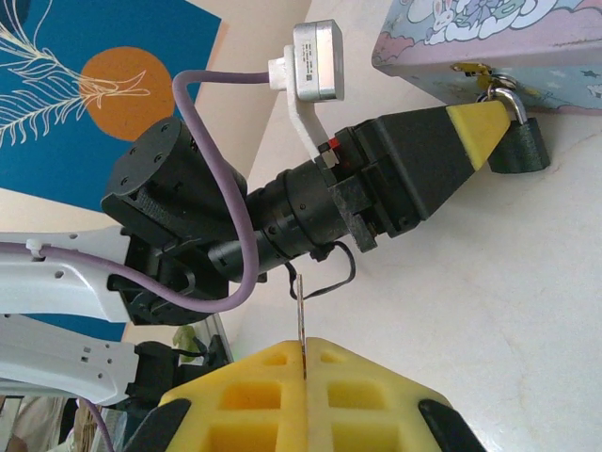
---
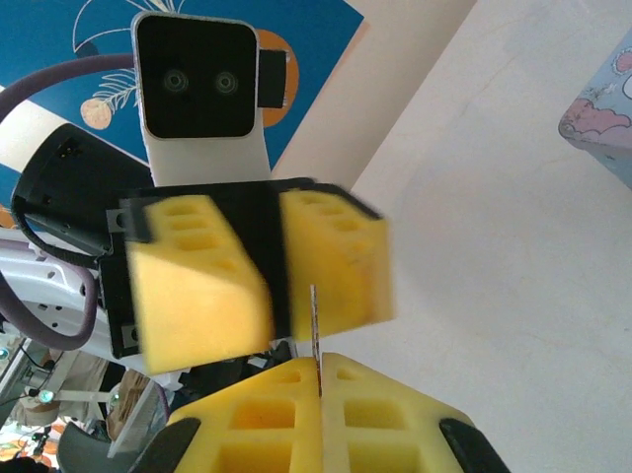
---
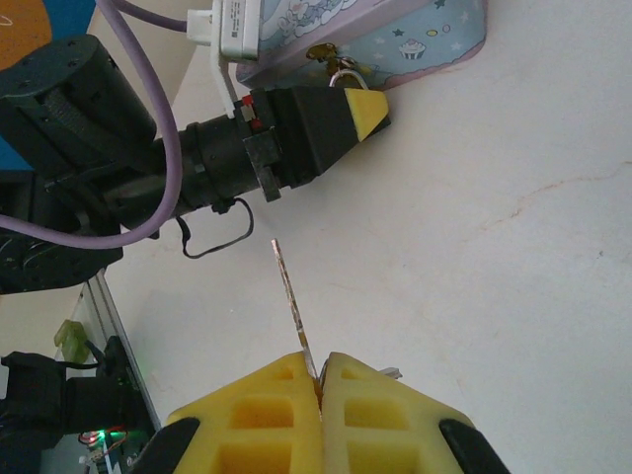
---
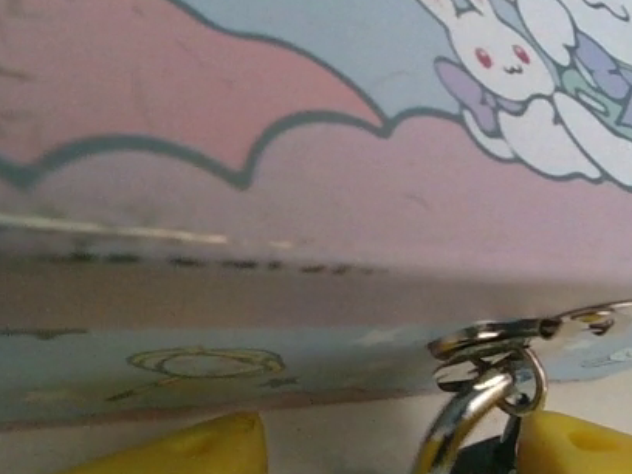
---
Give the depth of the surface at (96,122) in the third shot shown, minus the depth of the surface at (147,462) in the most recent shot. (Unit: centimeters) 12.6 cm
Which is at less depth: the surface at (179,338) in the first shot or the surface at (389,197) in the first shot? the surface at (389,197) in the first shot
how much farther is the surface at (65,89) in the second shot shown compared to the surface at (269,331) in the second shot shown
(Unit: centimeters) 55.1 cm
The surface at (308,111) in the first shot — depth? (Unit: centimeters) 21.6 cm
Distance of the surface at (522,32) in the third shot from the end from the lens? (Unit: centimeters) 46.0 cm
